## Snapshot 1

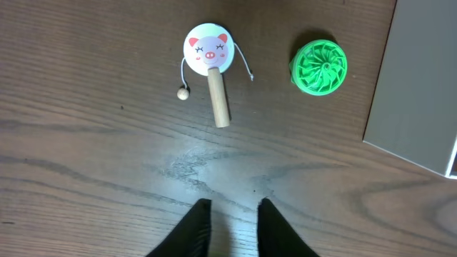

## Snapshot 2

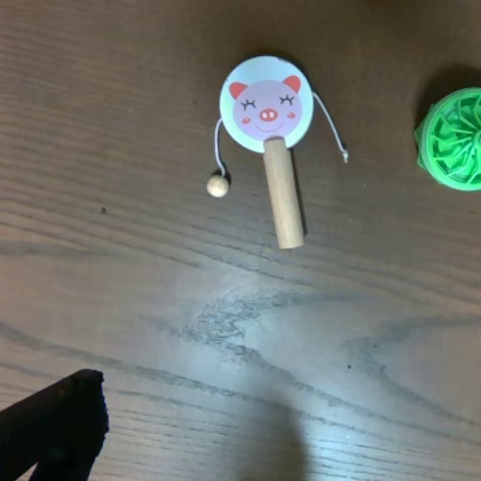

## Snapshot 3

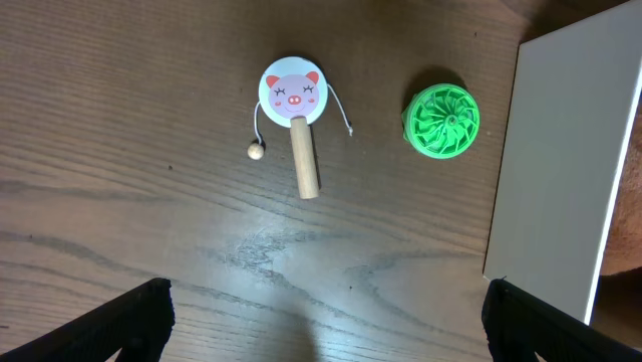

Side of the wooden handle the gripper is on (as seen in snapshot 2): right
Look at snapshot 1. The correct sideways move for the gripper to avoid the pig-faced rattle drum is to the right.
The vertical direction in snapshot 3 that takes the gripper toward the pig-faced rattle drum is up.
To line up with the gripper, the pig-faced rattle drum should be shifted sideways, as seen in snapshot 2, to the right.
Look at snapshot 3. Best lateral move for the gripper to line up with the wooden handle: left.
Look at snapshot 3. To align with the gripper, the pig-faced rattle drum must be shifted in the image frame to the right.
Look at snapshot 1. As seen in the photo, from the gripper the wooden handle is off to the left.
